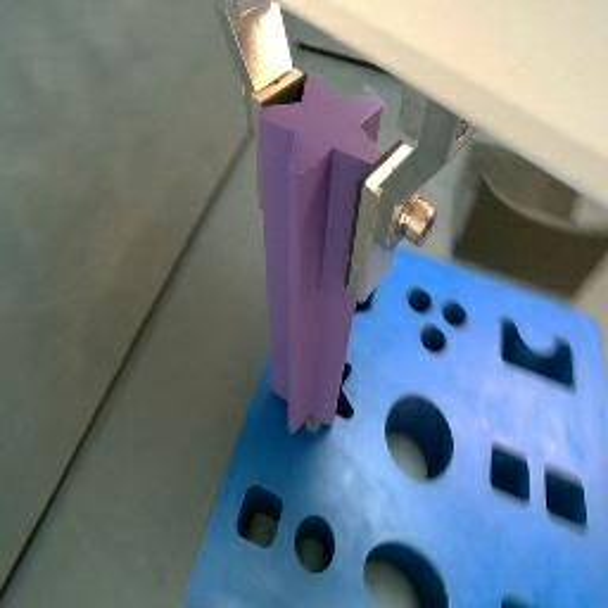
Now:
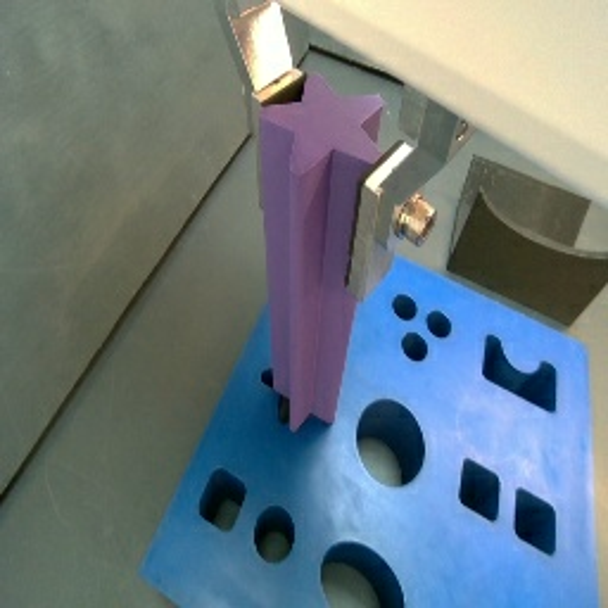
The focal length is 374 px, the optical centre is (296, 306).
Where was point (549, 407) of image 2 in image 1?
[568, 382]
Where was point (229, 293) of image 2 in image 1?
[239, 304]
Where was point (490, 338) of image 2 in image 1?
[505, 321]
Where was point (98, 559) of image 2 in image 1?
[134, 589]
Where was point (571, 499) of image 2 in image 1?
[598, 472]
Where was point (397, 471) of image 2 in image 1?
[423, 463]
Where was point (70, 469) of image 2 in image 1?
[95, 502]
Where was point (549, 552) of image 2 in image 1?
[583, 528]
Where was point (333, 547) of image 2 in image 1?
[374, 549]
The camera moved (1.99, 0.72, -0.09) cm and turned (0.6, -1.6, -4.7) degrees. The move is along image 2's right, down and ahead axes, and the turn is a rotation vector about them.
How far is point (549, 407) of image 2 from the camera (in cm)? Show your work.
In image 1: (568, 382)
Lens distortion: small, but non-square pixels can throw off triangulation
Depth ~ 25.9 cm
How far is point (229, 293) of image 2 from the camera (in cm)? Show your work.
In image 1: (239, 304)
Lens distortion: small
Without the rotation = (239, 304) rotated by (-0.6, 1.6, 4.7) degrees = (250, 304)
Disparity in x = 250 - 229 = 21 px
Pixels from centre = 250 - 296 = -46 px
Depth = (focal length * move right - pixels from centre * move ahead) / disparity = (374 * 1.99 - (-46) * (-0.09)) / 21 = (744.26 - 4.14) / 21 = 740.12 / 21 = 35.2 cm
